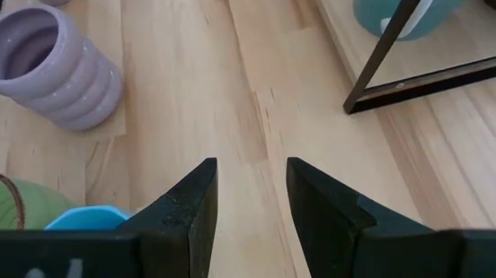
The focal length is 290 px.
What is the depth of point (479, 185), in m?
0.247
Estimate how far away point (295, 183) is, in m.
0.096
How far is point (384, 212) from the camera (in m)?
0.065
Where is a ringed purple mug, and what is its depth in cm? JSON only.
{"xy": [41, 65], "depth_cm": 22.4}
